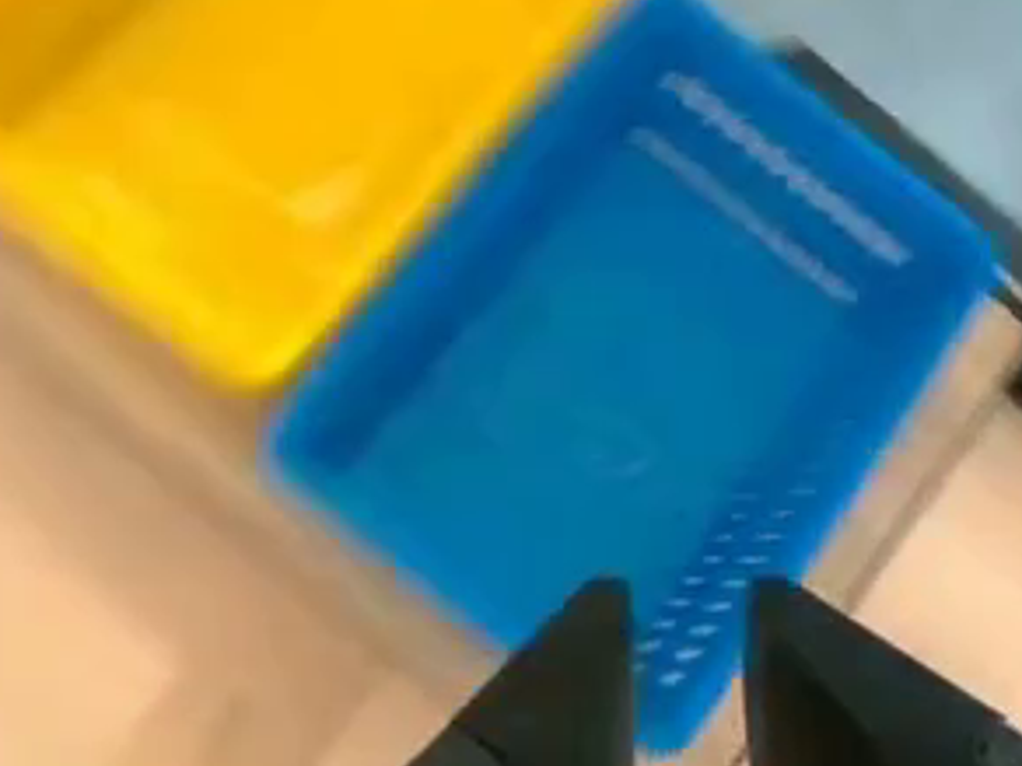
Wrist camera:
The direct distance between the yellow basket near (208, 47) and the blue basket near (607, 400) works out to 5.7 inches.
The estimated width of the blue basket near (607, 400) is 6.0 inches.
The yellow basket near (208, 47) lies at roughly 12.0 inches from the camera.
